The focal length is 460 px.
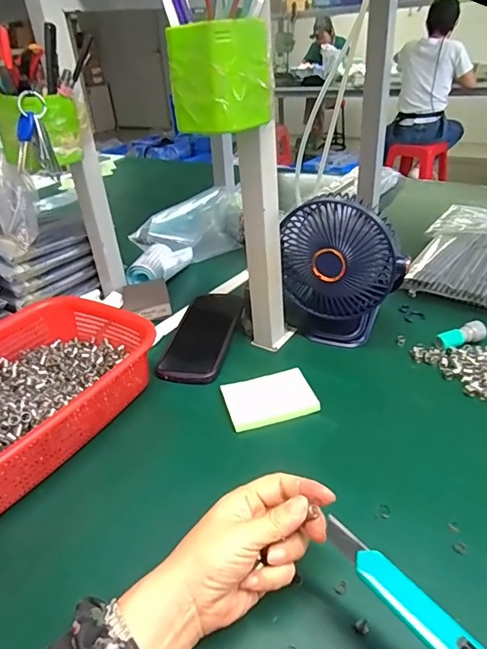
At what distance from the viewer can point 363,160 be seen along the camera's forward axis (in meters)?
0.751

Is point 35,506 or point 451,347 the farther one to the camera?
point 451,347

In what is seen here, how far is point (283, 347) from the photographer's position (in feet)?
2.002

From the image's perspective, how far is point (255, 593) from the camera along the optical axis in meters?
0.313

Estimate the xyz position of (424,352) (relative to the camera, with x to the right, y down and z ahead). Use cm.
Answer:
(22.3, 3.5, 56.6)

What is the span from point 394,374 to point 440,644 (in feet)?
1.094

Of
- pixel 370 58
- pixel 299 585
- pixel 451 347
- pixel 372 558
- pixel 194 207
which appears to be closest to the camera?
pixel 372 558

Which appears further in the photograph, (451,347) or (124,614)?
(451,347)

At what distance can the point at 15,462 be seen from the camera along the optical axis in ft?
1.318

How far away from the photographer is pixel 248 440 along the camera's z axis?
0.471 metres

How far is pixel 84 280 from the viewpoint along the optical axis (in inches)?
29.45

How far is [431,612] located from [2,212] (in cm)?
65.7

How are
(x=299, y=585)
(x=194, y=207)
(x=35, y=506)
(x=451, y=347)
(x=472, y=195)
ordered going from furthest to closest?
(x=472, y=195) → (x=194, y=207) → (x=451, y=347) → (x=35, y=506) → (x=299, y=585)

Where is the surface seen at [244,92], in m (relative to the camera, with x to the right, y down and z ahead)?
(0.001, -0.197, 0.390)

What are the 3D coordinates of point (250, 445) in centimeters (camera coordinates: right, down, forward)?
(0.7, 12.3, 46.6)

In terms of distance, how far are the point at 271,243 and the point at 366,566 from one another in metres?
0.357

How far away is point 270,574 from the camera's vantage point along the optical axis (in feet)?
1.000

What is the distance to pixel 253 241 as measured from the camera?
20.73 inches

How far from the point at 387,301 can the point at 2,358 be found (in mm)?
531

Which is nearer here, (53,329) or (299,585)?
(299,585)

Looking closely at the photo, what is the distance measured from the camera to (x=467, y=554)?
35.4 centimetres

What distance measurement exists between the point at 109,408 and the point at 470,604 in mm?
361

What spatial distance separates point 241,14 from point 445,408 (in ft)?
1.374
